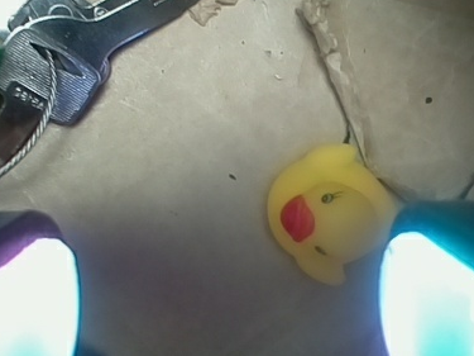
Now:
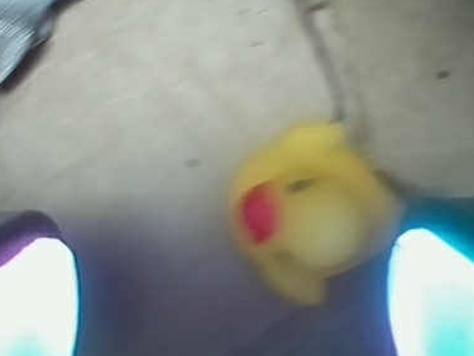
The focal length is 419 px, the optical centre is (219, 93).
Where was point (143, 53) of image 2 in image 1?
[188, 89]
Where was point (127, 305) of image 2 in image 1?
[183, 294]
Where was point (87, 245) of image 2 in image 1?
[150, 246]
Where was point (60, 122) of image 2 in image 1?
[122, 148]
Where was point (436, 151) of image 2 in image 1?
[424, 161]
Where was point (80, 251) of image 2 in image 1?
[143, 251]
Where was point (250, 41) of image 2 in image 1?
[275, 77]
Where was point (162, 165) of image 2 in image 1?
[207, 180]
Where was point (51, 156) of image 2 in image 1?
[116, 176]
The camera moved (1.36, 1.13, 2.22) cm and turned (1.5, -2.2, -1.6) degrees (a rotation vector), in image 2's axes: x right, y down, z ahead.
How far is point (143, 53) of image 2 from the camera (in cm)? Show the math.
In image 1: (188, 89)
Lens distortion: small
Corrected for the turn = (188, 89) rotated by (-1.5, 2.2, 1.6) degrees = (204, 99)
Disparity in x = 204 − 143 = 61 px
Pixels from centre = 204 − 219 = -15 px
Depth = (focal length × move right − pixels from centre × move ahead) / disparity = (419 × 1.36 − (-15) × 2.22) / 61 = (569.84 − (-33.3)) / 61 = 603.14 / 61 = 9.9 cm
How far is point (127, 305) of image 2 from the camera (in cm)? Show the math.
In image 1: (183, 294)
Lens distortion: small
Corrected for the turn = (183, 294) rotated by (-1.5, 2.2, 1.6) degrees = (193, 306)
Disparity in x = 193 − 127 = 66 px
Pixels from centre = 193 − 219 = -26 px
Depth = (focal length × move right − pixels from centre × move ahead) / disparity = (419 × 1.36 − (-26) × 2.22) / 66 = (569.84 − (-57.72)) / 66 = 627.56 / 66 = 9.5 cm
